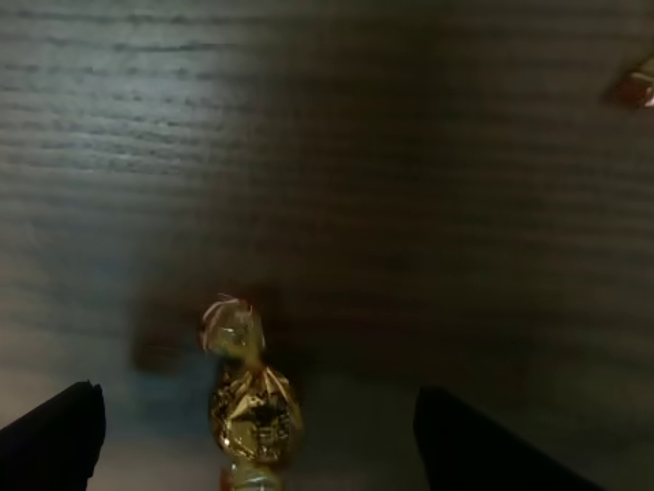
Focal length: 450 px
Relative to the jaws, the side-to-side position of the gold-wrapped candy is 0.4 cm left.
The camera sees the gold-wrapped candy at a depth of 10.3 cm.
